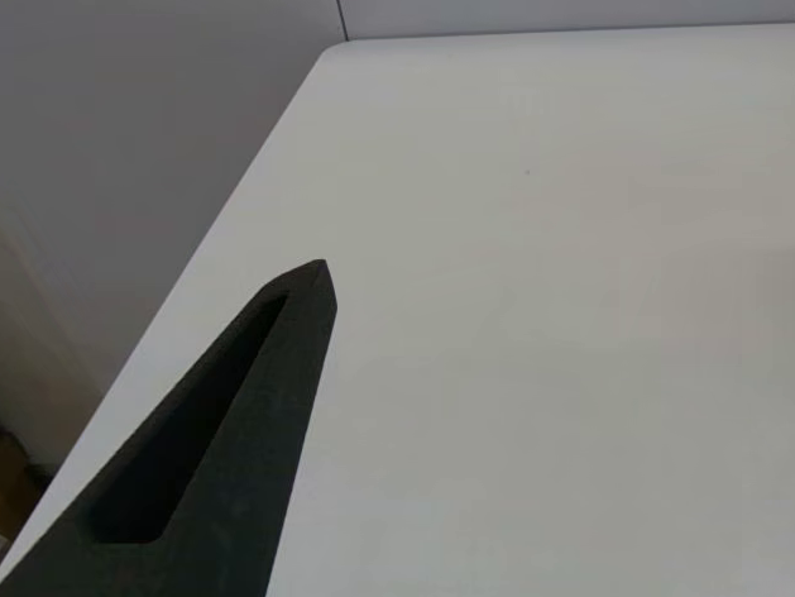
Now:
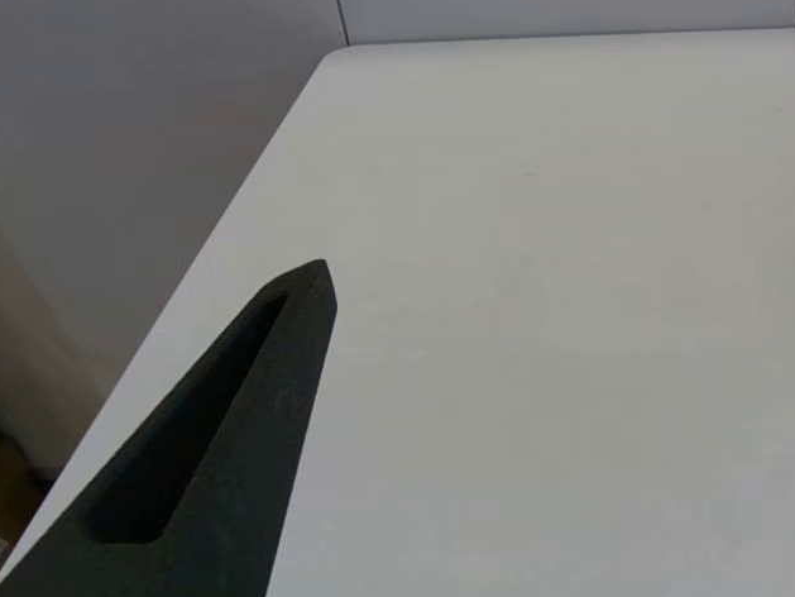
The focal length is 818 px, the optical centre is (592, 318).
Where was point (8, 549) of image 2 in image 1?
[7, 546]
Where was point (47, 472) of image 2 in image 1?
[46, 468]
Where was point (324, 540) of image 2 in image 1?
[324, 538]
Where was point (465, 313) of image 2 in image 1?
[465, 309]
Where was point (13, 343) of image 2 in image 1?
[11, 339]
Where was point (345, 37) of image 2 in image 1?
[344, 33]
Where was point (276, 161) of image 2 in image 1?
[275, 157]
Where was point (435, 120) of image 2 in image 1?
[435, 116]
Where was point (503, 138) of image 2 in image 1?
[503, 134]
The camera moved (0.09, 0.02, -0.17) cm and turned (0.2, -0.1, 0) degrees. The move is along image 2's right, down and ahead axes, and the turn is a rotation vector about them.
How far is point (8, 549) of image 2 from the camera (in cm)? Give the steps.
Same point in image 1: (7, 546)
Lens distortion: too large to triangulate
Depth by eye ≈ 107.8 cm
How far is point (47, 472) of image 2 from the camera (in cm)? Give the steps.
Same point in image 1: (46, 468)
Lens distortion: small
Without the rotation = (46, 468) rotated by (-0.2, 0.1, 0) degrees = (48, 471)
Shift in x = 48 - 47 = 1 px, too small to triangulate
Depth by eye ≈ 113.0 cm
